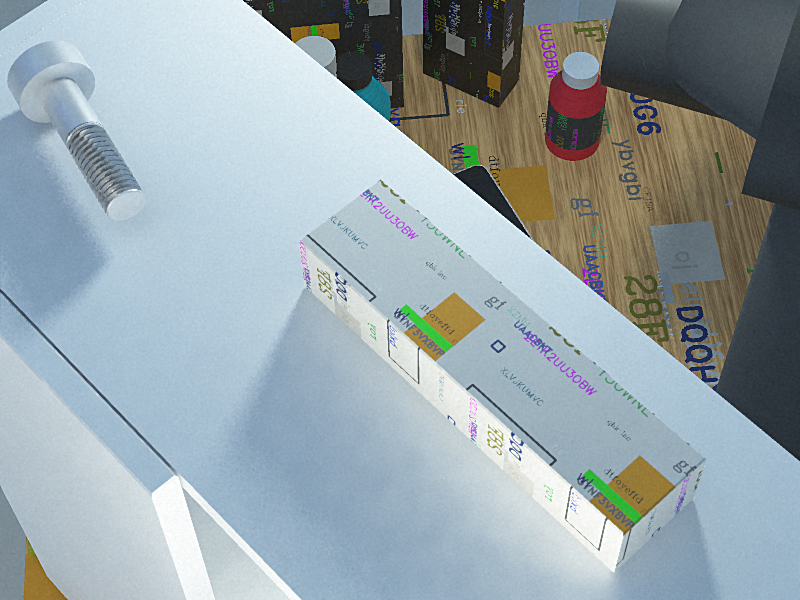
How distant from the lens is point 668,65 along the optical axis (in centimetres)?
101.0

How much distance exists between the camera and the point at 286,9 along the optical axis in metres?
1.316

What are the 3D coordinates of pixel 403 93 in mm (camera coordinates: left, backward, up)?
(-3, -1423, 184)

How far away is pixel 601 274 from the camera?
1.340m

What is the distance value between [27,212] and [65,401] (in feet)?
0.343

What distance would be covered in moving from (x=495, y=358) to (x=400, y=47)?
2.480 ft

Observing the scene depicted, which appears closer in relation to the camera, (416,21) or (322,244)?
(322,244)

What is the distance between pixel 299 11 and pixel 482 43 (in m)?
0.166

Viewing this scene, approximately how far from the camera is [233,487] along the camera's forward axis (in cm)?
66.7

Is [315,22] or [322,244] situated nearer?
[322,244]

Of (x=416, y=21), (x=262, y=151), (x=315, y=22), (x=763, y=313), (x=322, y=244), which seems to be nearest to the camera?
(x=322, y=244)

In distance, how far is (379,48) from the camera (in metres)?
1.369

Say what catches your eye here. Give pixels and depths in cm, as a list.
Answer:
- bottle [575,108]: 134.6 cm

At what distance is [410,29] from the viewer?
2.529 m

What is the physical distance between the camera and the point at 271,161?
75.9 centimetres

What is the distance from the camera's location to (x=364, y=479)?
26.31 inches

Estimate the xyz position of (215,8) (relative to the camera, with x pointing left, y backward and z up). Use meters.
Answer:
(0.094, -0.811, 0.148)

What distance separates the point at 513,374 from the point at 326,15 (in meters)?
0.734
